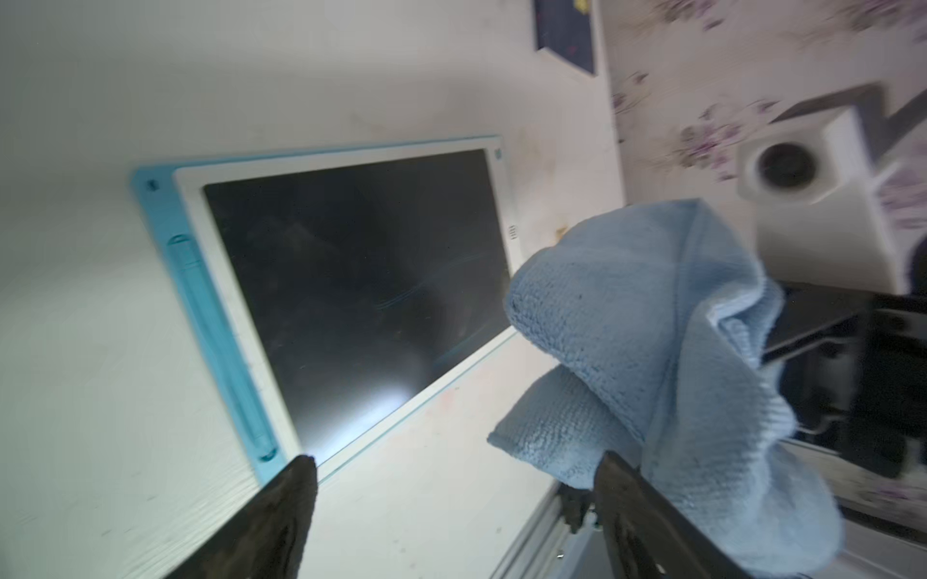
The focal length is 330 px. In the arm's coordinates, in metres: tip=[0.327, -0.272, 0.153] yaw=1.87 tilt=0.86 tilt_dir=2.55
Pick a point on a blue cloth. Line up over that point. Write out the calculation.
Blue cloth: at (648, 302)
Where the gripper would land: (302, 378)
Error right in the image ≈ 0.097 m
Error up in the image ≈ 0.044 m
Image right, in the arm's axes = (cos(yaw), sin(yaw)) = (cos(1.87), sin(1.87)) = (-0.295, 0.956)
Image up, in the arm's axes = (-sin(yaw), cos(yaw)) = (-0.956, -0.295)
Move = error right × image right + error up × image up = 0.097 × (-0.295, 0.956) + 0.044 × (-0.956, -0.295) = (-0.071, 0.080) m
New position = tip + move = (0.327, -0.272) + (-0.071, 0.080) = (0.256, -0.192) m
Length of the move = √((-0.071)² + 0.080²) = 0.107 m
Lined up to begin with (within 0.02 m)? 0.107 ≥ 0.02, so no
